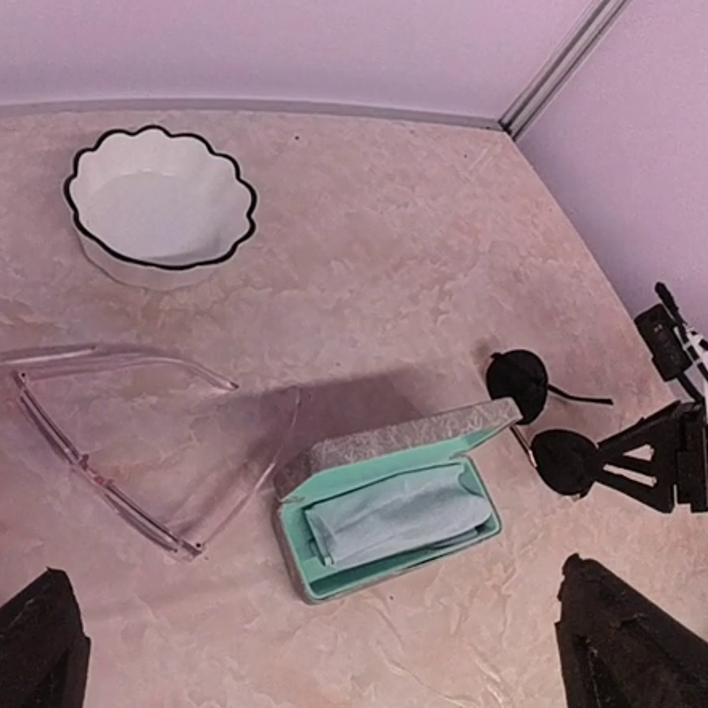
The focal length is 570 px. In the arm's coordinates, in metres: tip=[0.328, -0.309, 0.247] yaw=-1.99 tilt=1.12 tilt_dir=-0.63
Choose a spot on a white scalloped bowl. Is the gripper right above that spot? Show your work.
White scalloped bowl: at (163, 205)
Going straight down, the gripper lands at: (151, 643)
Offset right in the image ≈ -0.034 m (measured parallel to the ground, though from here the point appears right of the landing spot)
Offset up in the image ≈ 0.311 m
Image right, in the arm's axes = (cos(yaw), sin(yaw)) = (cos(-1.99), sin(-1.99)) = (-0.407, -0.913)
Image up, in the arm's axes = (-sin(yaw), cos(yaw)) = (0.913, -0.407)
Move = offset right × image right + offset up × image up = -0.034 × (-0.407, -0.913) + 0.311 × (0.913, -0.407) = (0.298, -0.096) m
Goal = tip + move = (0.328, -0.309) + (0.298, -0.096) = (0.626, -0.405) m
Length of the move = √(0.298² + (-0.096)²) = 0.313 m
Lined up (within 0.02 m)? 0.313 ≥ 0.02, so no
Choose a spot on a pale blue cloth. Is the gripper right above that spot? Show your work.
Pale blue cloth: at (420, 507)
Going straight down, the gripper lands at: (151, 643)
Offset right in the image ≈ 0.165 m
Offset up in the image ≈ 0.094 m
Image right, in the arm's axes = (cos(yaw), sin(yaw)) = (cos(-1.99), sin(-1.99)) = (-0.407, -0.913)
Image up, in the arm's axes = (-sin(yaw), cos(yaw)) = (0.913, -0.407)
Move = offset right × image right + offset up × image up = 0.165 × (-0.407, -0.913) + 0.094 × (0.913, -0.407) = (0.019, -0.189) m
Goal = tip + move = (0.328, -0.309) + (0.019, -0.189) = (0.347, -0.498) m
Length of the move = √(0.019² + (-0.189)²) = 0.190 m
Lined up (within 0.02 m)? 0.190 ≥ 0.02, so no
